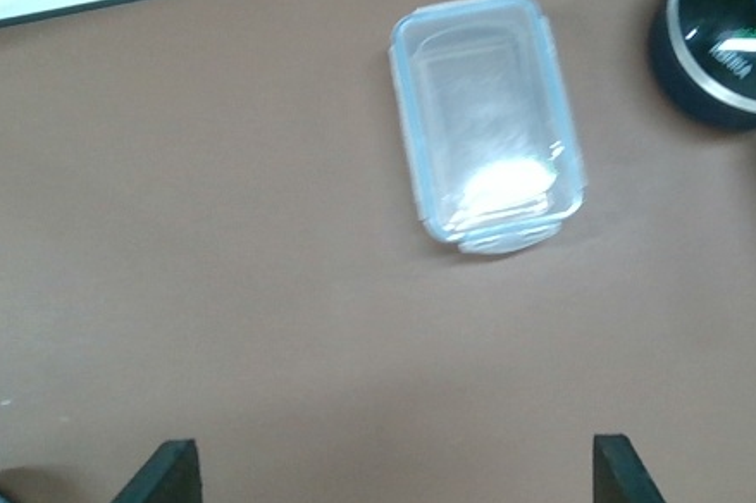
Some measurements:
State the up/down offset of the container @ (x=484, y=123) from the gripper's pointing line in the gripper's frame.
A) up 0.08 metres B) down 0.08 metres
A

In which direction and by how much should the end effector translate sideways to align with the container?
A) left 0.05 metres B) right 0.05 metres
B

Measured only along the gripper's pointing direction, how far away from the fingertips is the container?
A) 0.44 metres B) 0.74 metres C) 1.25 metres
A

